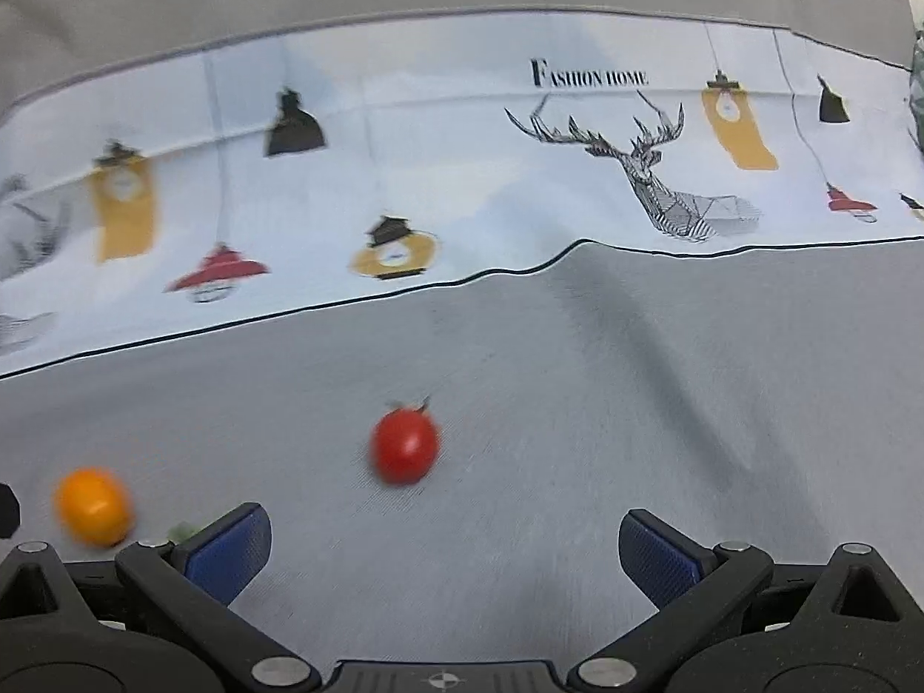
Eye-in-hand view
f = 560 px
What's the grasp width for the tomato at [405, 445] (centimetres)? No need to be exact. 3
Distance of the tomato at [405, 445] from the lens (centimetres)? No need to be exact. 24
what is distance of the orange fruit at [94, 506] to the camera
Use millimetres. 213
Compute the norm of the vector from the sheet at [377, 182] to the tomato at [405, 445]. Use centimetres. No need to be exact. 30
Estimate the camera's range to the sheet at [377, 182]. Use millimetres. 458
